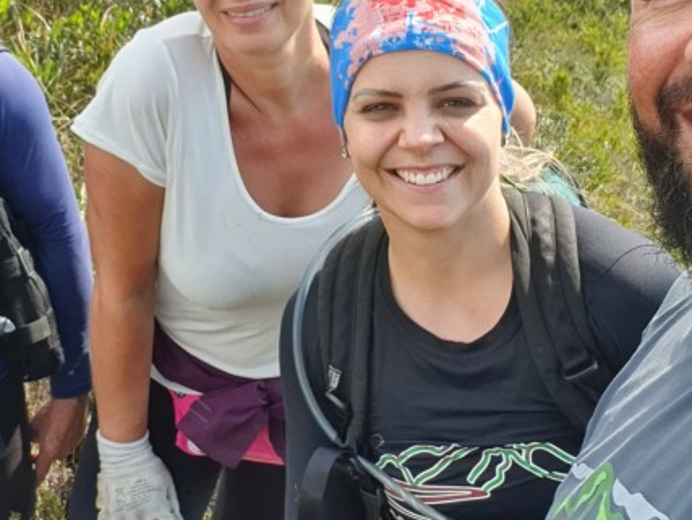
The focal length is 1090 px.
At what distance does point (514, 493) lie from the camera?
1686 mm

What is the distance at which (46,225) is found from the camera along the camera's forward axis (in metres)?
2.31

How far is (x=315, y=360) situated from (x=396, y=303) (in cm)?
16

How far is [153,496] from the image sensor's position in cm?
224

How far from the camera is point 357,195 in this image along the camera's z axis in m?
2.06

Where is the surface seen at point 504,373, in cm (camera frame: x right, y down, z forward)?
(24, 17, 166)

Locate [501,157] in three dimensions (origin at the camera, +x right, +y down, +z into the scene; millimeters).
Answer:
(257, -171, 1804)

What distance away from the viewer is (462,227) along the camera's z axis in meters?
1.71

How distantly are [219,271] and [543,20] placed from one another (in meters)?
11.7

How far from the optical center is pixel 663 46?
112 centimetres

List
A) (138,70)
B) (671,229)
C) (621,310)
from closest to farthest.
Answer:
1. (671,229)
2. (621,310)
3. (138,70)

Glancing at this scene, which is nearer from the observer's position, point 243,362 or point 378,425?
point 378,425

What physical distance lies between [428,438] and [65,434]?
1170 mm

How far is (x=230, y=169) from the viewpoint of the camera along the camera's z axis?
1.97m

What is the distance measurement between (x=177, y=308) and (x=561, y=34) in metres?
11.0

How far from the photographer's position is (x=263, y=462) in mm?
2365

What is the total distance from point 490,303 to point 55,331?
3.62 feet

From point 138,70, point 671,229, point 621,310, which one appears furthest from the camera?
point 138,70

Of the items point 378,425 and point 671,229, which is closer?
point 671,229

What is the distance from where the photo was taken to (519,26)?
41.8 feet

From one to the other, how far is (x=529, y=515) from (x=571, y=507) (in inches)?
18.6

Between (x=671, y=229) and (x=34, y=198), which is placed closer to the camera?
(x=671, y=229)

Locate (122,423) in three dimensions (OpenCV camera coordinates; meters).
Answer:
(-0.45, 0.32, 2.20)
